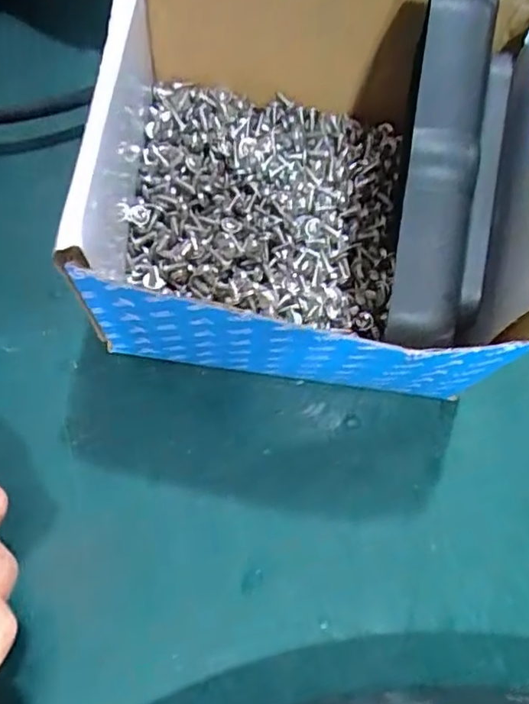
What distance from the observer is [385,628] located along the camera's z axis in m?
0.193

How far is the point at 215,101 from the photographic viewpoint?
221 millimetres

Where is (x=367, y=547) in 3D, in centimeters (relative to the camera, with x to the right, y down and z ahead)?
(3.5, 6.8, 20.4)

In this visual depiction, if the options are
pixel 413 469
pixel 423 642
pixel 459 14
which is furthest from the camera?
pixel 413 469

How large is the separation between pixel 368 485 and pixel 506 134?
122 millimetres

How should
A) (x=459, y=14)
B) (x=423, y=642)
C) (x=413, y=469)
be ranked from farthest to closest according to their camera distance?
(x=413, y=469), (x=423, y=642), (x=459, y=14)

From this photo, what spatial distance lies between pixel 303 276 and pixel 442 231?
0.056 meters

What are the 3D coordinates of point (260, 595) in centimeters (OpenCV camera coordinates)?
(-0.1, 8.2, 19.8)

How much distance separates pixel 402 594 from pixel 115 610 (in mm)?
96

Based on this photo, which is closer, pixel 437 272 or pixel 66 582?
pixel 437 272

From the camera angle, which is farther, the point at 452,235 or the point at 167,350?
the point at 167,350

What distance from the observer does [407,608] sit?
19.7cm

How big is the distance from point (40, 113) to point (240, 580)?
0.190m

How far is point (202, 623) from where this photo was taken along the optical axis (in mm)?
195

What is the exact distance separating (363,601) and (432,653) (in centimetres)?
2.7

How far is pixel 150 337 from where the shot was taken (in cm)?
19.1

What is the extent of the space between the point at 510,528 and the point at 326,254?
0.117 meters

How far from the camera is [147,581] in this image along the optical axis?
199 mm

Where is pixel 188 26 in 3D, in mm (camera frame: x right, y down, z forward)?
(-28, -121, 222)

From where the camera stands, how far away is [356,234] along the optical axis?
0.716 feet

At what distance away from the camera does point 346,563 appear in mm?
202

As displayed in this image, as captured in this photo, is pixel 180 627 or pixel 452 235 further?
pixel 180 627

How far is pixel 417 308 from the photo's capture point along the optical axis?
0.171 meters
